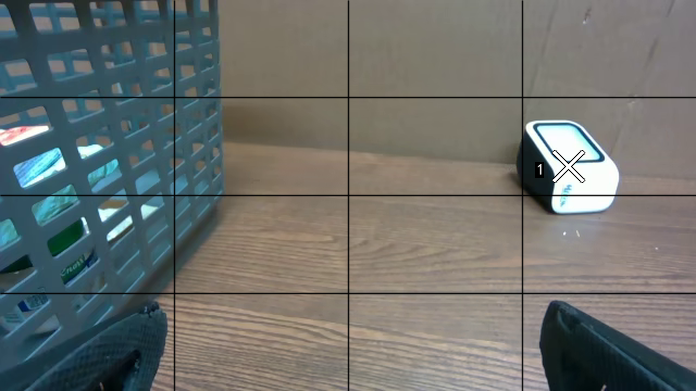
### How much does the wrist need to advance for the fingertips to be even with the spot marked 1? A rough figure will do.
342 millimeters along the approach axis.

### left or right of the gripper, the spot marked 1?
right

